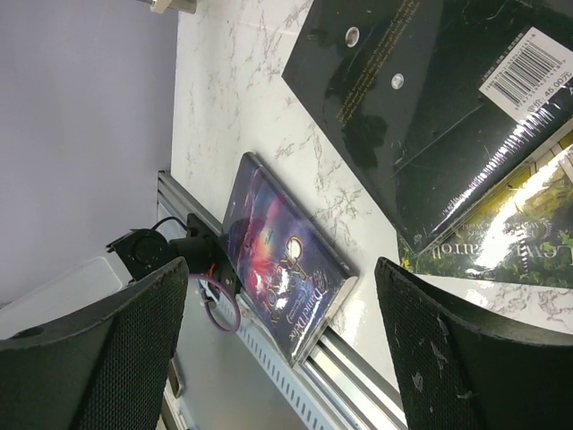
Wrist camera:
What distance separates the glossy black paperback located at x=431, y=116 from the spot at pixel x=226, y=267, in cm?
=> 38.2 cm
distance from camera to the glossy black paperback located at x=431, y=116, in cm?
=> It's about 21.6 cm away.
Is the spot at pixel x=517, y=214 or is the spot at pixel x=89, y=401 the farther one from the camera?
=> The spot at pixel x=517, y=214 is deeper.
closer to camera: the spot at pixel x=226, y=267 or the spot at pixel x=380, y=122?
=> The spot at pixel x=380, y=122 is the nearer one.
